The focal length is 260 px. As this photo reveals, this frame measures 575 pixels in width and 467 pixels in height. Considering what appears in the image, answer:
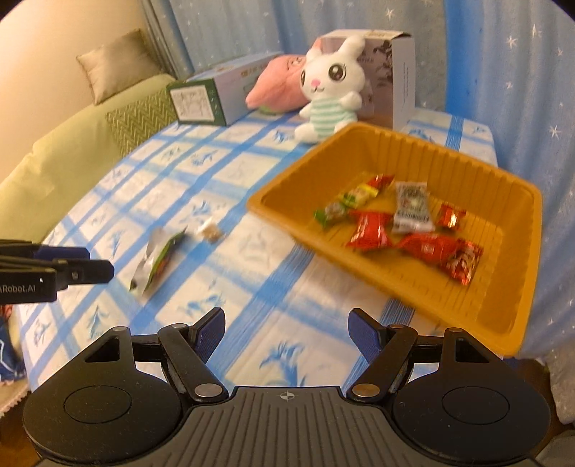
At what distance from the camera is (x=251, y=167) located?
0.432m

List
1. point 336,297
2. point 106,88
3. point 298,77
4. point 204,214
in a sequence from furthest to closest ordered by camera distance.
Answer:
point 106,88
point 298,77
point 204,214
point 336,297

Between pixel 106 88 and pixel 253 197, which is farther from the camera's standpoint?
pixel 106 88

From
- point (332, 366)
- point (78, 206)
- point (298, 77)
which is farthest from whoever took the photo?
point (78, 206)

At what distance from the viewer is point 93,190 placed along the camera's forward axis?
1.779ft

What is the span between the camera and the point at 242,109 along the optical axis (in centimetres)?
58.5

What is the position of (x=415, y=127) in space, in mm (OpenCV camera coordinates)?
(252, -237, 445)

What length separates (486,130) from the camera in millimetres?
421

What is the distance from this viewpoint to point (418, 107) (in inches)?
20.15

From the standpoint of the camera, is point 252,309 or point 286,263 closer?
point 252,309

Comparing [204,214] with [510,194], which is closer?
[510,194]

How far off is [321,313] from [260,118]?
0.493 metres

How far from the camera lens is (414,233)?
25.8 centimetres

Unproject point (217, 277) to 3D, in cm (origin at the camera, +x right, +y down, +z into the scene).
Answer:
(-8.0, 3.3, 30.4)

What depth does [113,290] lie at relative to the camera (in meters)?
0.323

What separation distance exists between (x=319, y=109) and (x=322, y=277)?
27.9 centimetres

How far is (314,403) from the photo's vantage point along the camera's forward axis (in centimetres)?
5.3

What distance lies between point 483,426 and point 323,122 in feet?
1.424

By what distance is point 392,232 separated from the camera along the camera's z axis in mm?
276

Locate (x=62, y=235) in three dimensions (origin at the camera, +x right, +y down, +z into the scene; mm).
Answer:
(-505, -30, 452)

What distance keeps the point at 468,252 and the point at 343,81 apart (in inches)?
11.67

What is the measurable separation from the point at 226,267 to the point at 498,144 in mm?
617

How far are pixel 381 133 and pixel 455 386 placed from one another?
1.107ft
